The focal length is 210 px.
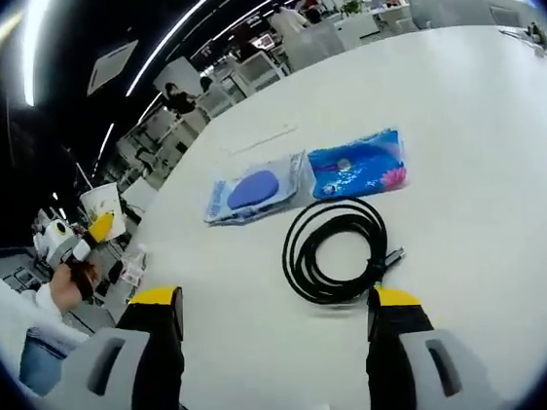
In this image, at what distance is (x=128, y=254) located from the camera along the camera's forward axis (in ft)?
2.08

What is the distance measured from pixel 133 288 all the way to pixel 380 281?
551 millimetres

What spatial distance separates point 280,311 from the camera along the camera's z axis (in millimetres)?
208

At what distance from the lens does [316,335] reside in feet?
0.55

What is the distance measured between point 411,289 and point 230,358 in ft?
0.70

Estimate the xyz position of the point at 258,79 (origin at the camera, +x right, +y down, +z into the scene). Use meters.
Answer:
(-0.193, -1.638, 2.320)

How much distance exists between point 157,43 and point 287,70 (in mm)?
3100

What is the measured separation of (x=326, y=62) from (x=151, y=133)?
5.27 metres

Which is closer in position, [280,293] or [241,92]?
[280,293]

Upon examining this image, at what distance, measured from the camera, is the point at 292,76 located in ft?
2.75

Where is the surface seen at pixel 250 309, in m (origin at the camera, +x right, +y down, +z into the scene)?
(-0.028, 0.129, 0.229)

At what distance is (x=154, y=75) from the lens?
3.80 m

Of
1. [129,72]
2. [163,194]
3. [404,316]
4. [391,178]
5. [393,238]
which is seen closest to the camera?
[404,316]

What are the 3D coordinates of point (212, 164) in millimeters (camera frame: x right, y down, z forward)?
(-195, -131, 631)

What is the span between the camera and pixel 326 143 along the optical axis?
0.35 m

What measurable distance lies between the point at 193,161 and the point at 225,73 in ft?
10.37

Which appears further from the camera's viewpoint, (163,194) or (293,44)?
(293,44)

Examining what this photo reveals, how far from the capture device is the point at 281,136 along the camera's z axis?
46.5 centimetres

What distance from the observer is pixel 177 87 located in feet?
10.07

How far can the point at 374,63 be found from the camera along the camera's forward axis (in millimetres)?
464

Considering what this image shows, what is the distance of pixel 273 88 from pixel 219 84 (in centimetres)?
239.9

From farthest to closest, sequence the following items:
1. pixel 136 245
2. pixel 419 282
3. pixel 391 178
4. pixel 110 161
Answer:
pixel 110 161 > pixel 136 245 > pixel 391 178 > pixel 419 282

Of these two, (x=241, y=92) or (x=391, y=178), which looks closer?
(x=391, y=178)
